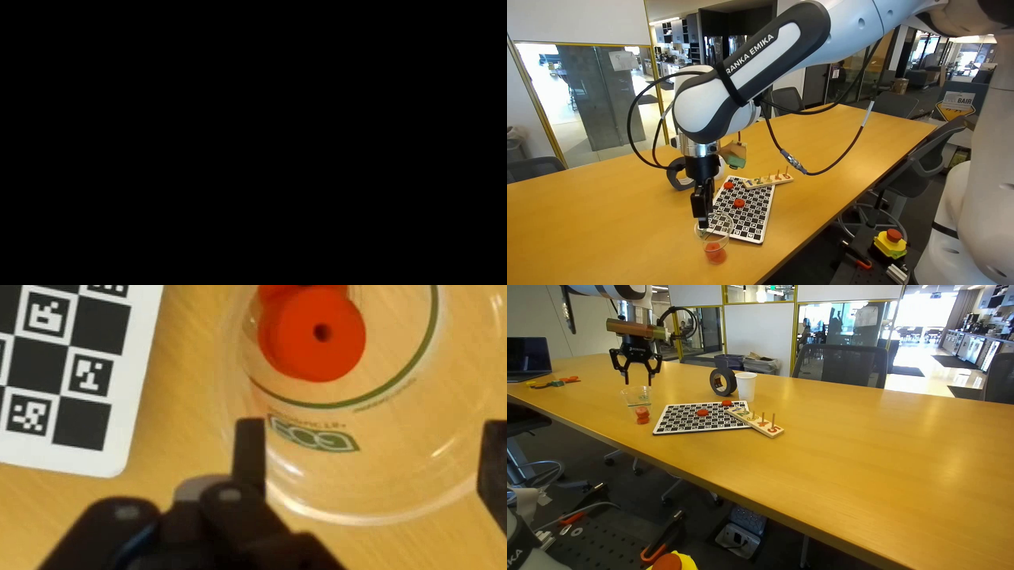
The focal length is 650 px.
Tell me if the colourless cup at [459, 338] is beyond 30 centimeters from the camera. (Y/N) N
Tell me if the point at [149, 439] is beyond 60 centimeters from the camera. (Y/N) N
Tell me if the point at [371, 371] is beyond 10 centimeters from the camera. (Y/N) Y
Tell me if the point at [204, 342] is beyond 50 centimeters from the camera. (Y/N) N
Tell me if the point at [483, 395] is beyond 40 centimeters from the camera. (Y/N) N
